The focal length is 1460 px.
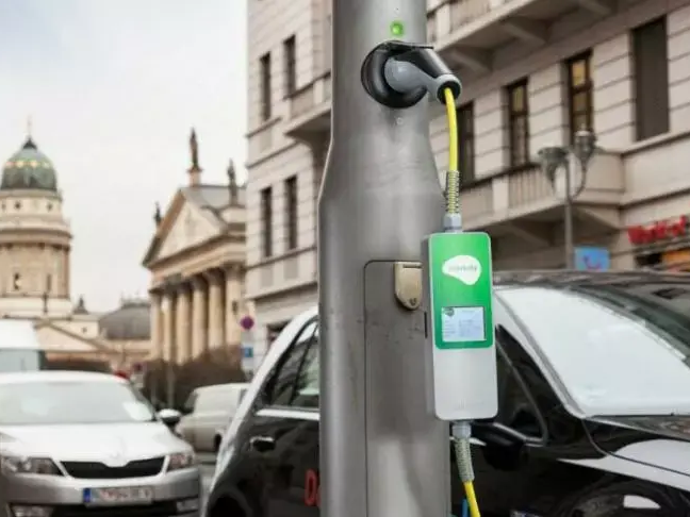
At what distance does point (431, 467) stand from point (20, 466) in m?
8.25

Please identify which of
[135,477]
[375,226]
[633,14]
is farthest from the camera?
[633,14]

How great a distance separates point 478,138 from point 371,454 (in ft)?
80.8

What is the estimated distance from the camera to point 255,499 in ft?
18.2

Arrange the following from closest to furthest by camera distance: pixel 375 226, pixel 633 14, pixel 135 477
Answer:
pixel 375 226, pixel 135 477, pixel 633 14

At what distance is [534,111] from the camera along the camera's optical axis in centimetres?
2567

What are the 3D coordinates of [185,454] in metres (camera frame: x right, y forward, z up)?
(-1.27, 11.60, -1.57)

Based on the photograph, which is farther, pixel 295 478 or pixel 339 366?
pixel 295 478

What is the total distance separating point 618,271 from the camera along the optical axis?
16.9 feet

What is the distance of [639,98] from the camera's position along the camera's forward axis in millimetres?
23155

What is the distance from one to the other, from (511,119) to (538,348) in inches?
896

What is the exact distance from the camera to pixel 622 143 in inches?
923

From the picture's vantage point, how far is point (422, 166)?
11.5 ft

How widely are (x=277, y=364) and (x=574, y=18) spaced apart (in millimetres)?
19426

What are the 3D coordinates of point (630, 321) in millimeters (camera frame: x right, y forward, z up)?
(887, 4544, -197)

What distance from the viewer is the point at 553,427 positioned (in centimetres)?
404

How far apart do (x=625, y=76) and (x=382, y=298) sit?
66.8 ft

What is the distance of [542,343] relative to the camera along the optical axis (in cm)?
438

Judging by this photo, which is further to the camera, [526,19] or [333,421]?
[526,19]

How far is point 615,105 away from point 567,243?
11.4 ft

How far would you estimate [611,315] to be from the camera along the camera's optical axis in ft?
15.0

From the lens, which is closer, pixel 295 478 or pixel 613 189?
pixel 295 478

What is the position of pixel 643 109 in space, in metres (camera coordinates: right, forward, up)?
(4.71, 23.09, 2.36)
